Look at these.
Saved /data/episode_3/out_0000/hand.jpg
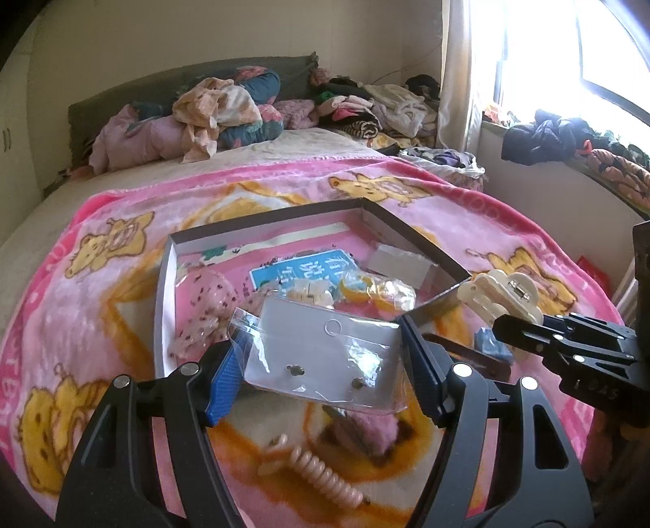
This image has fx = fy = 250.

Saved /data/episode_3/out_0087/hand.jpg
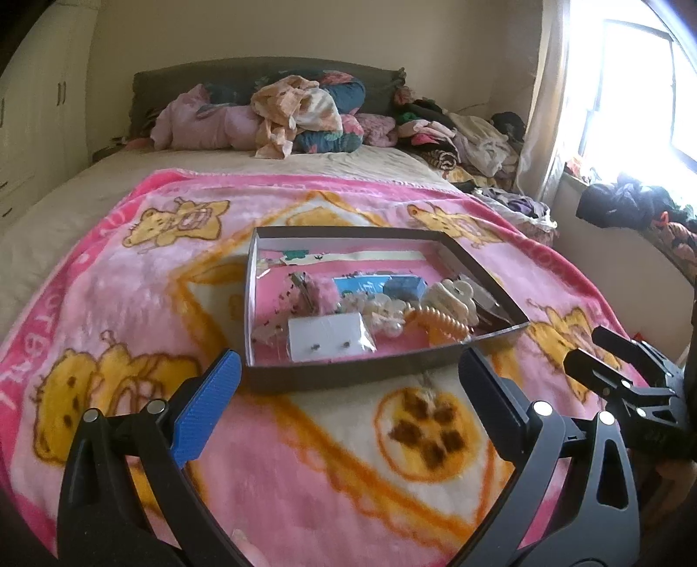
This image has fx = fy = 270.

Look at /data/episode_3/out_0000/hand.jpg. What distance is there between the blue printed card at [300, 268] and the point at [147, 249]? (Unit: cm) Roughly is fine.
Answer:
Approximately 25 cm.
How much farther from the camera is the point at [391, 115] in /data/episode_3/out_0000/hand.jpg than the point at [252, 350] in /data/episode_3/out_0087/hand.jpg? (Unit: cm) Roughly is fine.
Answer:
124 cm.
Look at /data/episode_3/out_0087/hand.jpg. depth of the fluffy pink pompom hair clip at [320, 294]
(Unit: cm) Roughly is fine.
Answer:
Approximately 23 cm.
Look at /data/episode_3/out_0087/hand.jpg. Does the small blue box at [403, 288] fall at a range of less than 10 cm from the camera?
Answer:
Nope.
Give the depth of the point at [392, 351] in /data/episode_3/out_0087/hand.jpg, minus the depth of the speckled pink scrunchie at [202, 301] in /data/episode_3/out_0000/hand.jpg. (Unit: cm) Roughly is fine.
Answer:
5 cm.
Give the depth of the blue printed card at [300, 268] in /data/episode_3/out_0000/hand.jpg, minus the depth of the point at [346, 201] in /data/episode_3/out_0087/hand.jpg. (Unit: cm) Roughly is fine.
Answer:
-27 cm.
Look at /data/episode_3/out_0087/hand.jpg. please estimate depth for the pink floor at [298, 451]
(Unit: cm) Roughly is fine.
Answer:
Approximately 16 cm.
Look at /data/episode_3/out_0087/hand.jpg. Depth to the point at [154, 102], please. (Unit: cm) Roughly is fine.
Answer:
Approximately 128 cm.
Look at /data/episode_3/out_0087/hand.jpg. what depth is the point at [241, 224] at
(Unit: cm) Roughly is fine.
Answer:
Approximately 42 cm.
